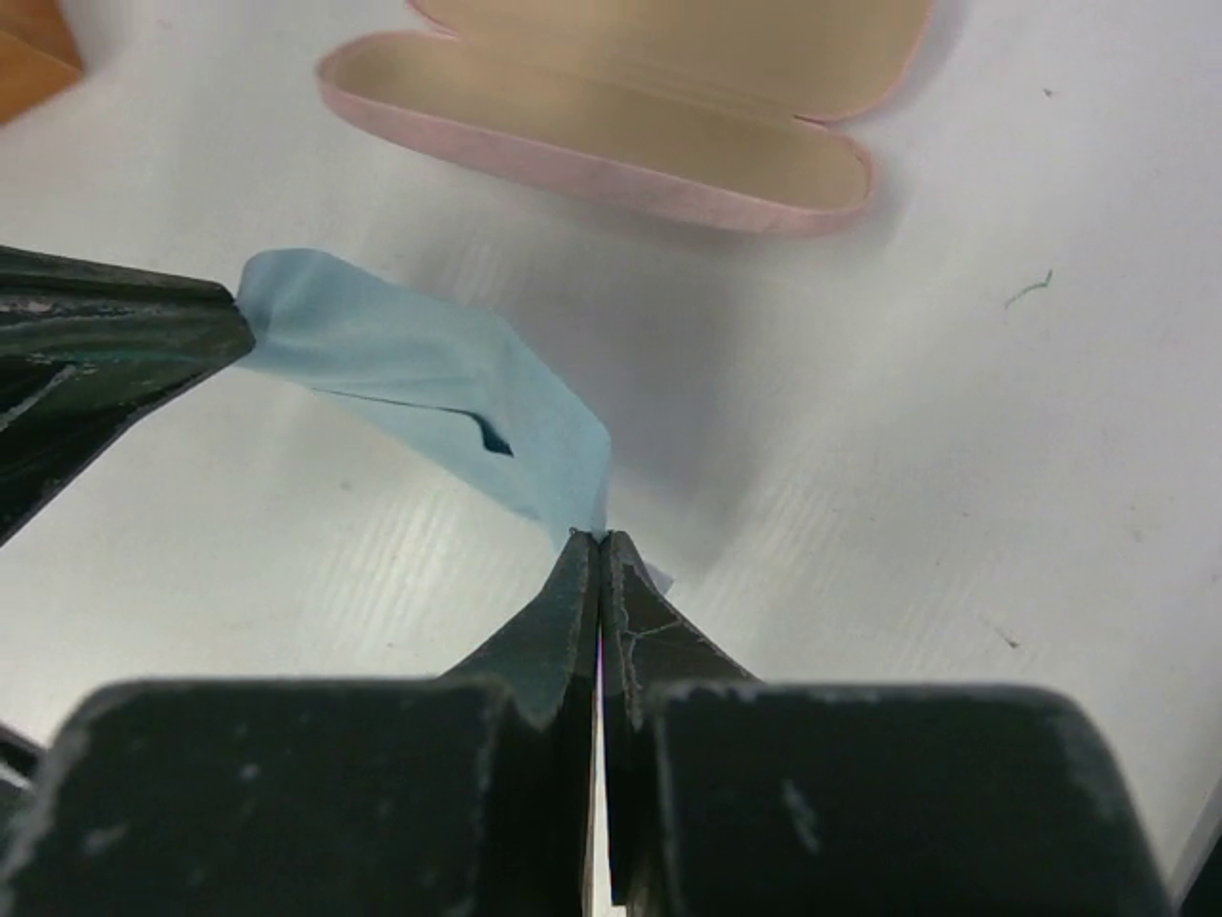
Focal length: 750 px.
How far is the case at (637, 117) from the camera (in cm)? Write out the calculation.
Real size ≈ 14.7 cm
Opposite edges: (342, 117), (844, 117)
Apparent size = 844 - 342 = 502 px
Distance from the camera = focal length * real size / apparent size = 750 * 14.7 / 502 = 22.0 cm
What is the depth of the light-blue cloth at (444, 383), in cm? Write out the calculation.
Real size ≈ 8.9 cm
Opposite edges: (244, 268), (605, 476)
Apparent size = sqrt((605 - 244)^2 + (476 - 268)^2) = 417 px
Distance from the camera = focal length * real size / apparent size = 750 * 8.9 / 417 = 16.0 cm
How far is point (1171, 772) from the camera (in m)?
0.234
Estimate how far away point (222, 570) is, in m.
0.269
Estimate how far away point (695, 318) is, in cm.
24.1
